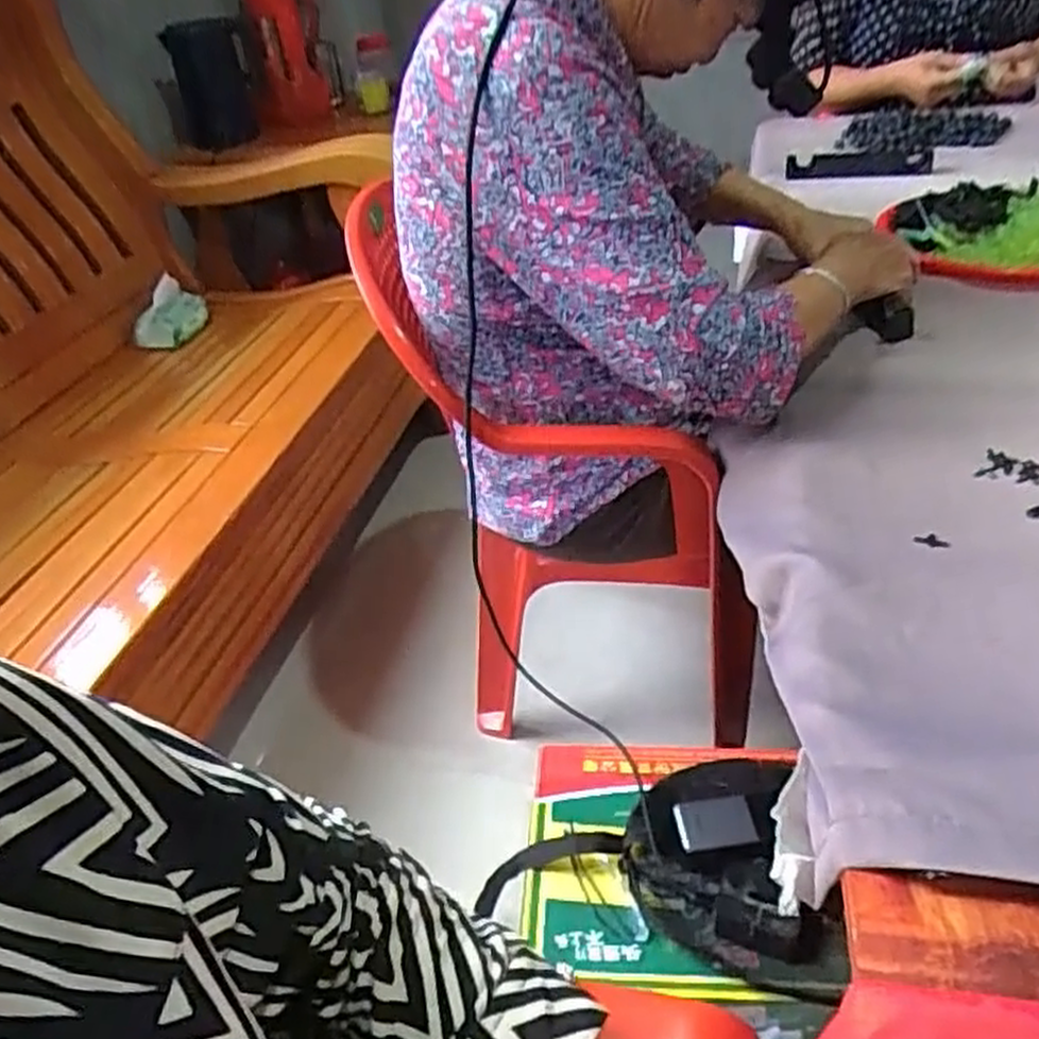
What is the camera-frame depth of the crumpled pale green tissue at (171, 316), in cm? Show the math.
Edges: (176, 279), (139, 347)
Real span across the line of sight ≈ 15.6 cm
Span in pixels = sqrt((176 - 139)^2 + (347 - 279)^2) = 77 px
Focal length ≈ 830 px
Depth = focal length * real span / span in pixels = 830 * 15.6 / 77 = 168.2 cm
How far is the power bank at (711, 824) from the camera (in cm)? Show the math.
Edges: (677, 831), (753, 819)
Real span across the line of sight ≈ 7.8 cm
Span in pixels = sqrt((753 - 677)^2 + (831 - 819)^2) = 77 px
Depth = focal length * real span / span in pixels = 830 * 7.8 / 77 = 84.1 cm
